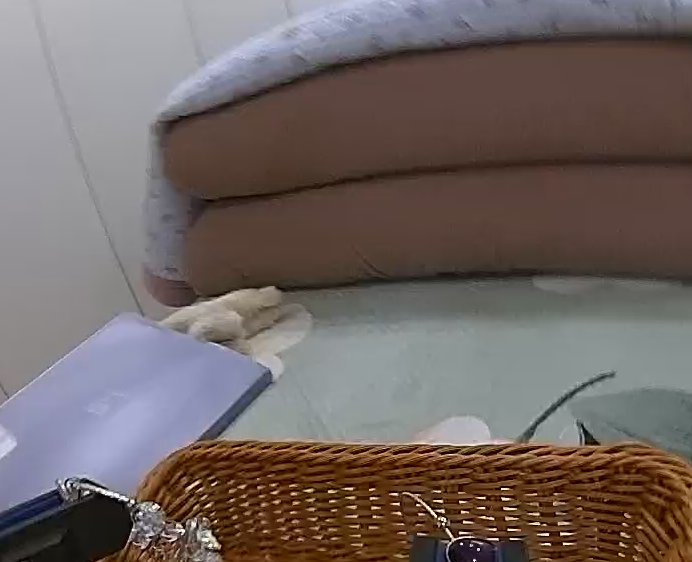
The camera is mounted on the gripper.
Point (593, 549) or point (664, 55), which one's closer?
Point (593, 549)

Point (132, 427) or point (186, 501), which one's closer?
Point (186, 501)

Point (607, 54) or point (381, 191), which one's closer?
Point (607, 54)

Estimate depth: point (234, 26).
1701 millimeters

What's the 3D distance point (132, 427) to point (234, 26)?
1539 millimeters

